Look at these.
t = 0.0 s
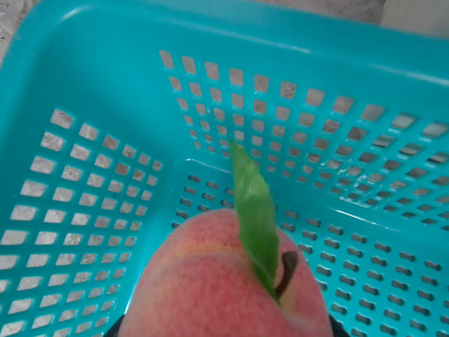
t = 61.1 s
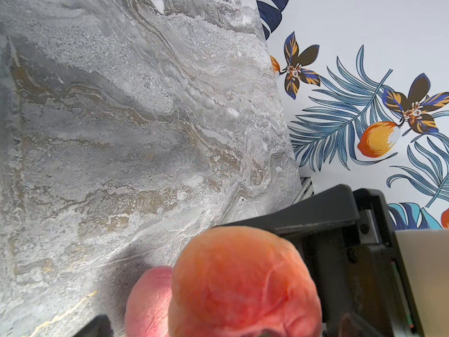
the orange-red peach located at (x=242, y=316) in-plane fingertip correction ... 0.005 m right; 0.012 m up
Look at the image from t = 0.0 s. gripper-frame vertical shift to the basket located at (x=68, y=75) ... 0.084 m up
